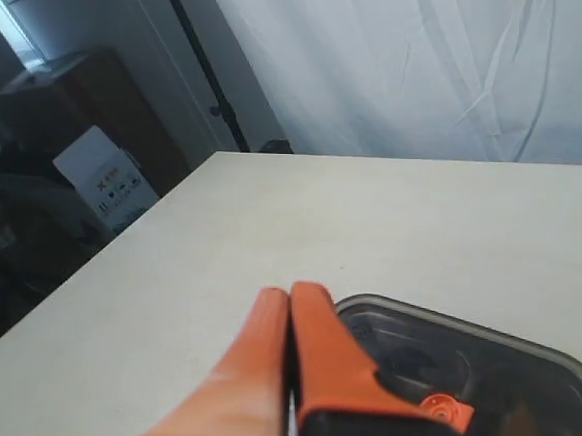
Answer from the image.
[INFO] est. distance the surface at (198,0) to the surface at (154,61): 86.5 cm
[INFO] the surface at (0,279) z-depth: 152.7 cm
[INFO] closer: the surface at (110,292) or the surface at (278,434): the surface at (278,434)
[INFO] the surface at (244,433) to the surface at (110,292) straight line: 80.0 cm
[INFO] estimated depth of the surface at (340,128): 95.3 cm
